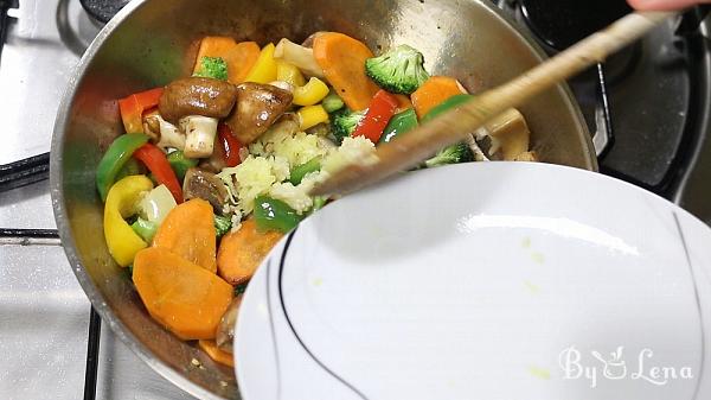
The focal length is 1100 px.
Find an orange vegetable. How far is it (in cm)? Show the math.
Position in the image: (180, 293)
Edge pixels: (136, 256), (217, 323)
Span in pixels = sqrt((217 - 136)^2 + (323 - 256)^2) = 105 px
Physical span: about 5.4 cm
Depth = focal length * physical span / span in pixels = 1100 * 5.4 / 105 = 56.6 cm
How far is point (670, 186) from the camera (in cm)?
68.0
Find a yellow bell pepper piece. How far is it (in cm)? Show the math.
Position in the image: (121, 210)
Edge pixels: (119, 264), (129, 176)
Span in pixels = sqrt((129 - 119)^2 + (264 - 176)^2) = 89 px
Physical span: about 4.7 cm
Depth = focal length * physical span / span in pixels = 1100 * 4.7 / 89 = 58.1 cm
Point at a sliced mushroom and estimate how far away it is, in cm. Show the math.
Position in the image: (197, 99)
Edge pixels: (158, 103), (236, 94)
Span in pixels = sqrt((236 - 158)^2 + (103 - 94)^2) = 79 px
Physical span: about 4.3 cm
Depth = focal length * physical span / span in pixels = 1100 * 4.3 / 79 = 59.9 cm
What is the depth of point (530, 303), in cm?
48.9
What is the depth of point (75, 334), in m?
0.607
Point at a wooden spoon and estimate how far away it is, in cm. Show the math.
Position in the image: (488, 105)
Edge pixels: (311, 194), (673, 12)
Span in pixels = sqrt((673 - 311)^2 + (194 - 12)^2) = 405 px
Physical span: about 17.4 cm
Depth = focal length * physical span / span in pixels = 1100 * 17.4 / 405 = 47.3 cm
